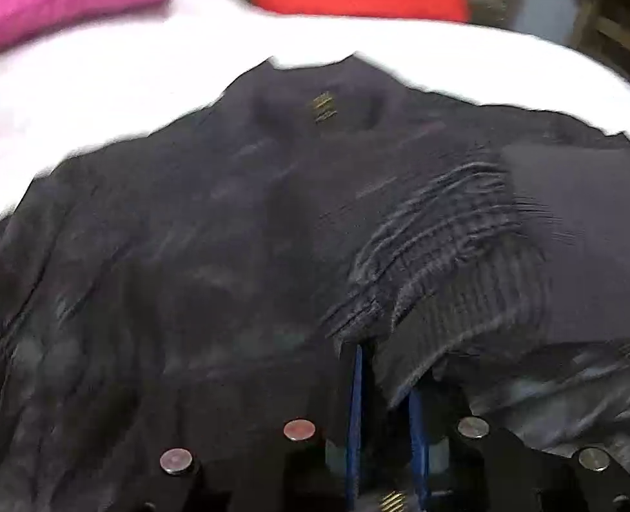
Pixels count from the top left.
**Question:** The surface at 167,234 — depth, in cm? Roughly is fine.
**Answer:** The surface at 167,234 sits about 23 centimetres away.

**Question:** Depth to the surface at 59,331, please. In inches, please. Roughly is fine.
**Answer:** 7 inches or so.

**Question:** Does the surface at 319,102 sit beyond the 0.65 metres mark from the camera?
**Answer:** no

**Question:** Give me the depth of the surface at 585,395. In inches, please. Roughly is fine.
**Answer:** 5 inches or so.

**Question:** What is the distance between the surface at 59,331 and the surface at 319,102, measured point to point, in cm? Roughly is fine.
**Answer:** About 26 centimetres, straight-line.

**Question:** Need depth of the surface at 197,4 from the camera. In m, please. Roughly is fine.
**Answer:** 0.44 metres.

